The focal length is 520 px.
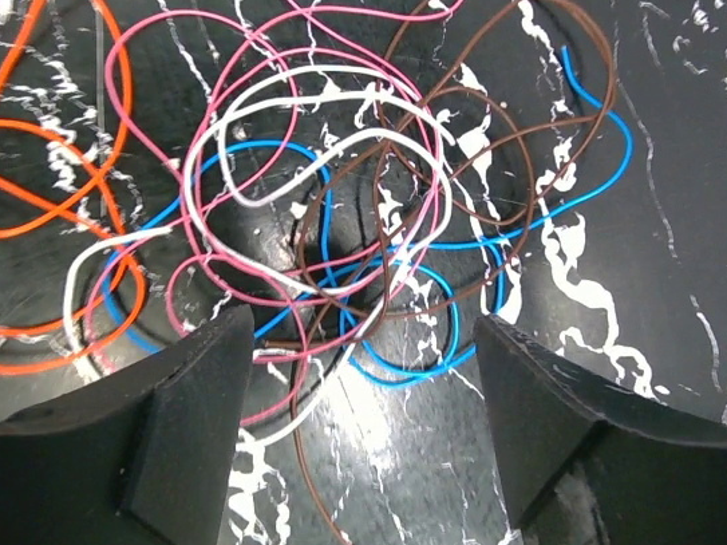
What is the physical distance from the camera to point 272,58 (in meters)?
0.194

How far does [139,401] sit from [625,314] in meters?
0.228

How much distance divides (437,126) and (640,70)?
10.7 centimetres

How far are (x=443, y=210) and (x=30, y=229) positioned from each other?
154 millimetres

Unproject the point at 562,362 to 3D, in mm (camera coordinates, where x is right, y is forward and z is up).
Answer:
(40, 104, -18)

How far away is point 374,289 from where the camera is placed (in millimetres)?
214

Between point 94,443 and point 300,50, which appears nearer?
point 94,443

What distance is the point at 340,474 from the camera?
21.8 cm

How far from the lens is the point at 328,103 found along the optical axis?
203 millimetres

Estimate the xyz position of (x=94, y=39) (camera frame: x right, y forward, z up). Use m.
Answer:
(-0.095, 0.182, 0.082)

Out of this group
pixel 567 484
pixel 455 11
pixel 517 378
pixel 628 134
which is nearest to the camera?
pixel 567 484

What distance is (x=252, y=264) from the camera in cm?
19.6

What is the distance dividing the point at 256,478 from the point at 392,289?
9.3 centimetres

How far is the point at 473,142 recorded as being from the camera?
8.61 inches

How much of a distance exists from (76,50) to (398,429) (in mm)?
189

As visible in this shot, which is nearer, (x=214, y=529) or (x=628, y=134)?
(x=214, y=529)

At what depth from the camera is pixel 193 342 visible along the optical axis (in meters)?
0.114

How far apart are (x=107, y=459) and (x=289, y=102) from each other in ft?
0.516

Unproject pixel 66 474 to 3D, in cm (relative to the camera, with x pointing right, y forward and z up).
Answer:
(-3.2, 5.7, -2.2)

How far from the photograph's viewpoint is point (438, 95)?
0.213 metres

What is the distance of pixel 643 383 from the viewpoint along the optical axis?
0.823 feet

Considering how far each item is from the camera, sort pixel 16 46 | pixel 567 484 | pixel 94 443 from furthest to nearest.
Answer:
pixel 16 46, pixel 567 484, pixel 94 443

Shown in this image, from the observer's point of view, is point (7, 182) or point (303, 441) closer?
point (7, 182)
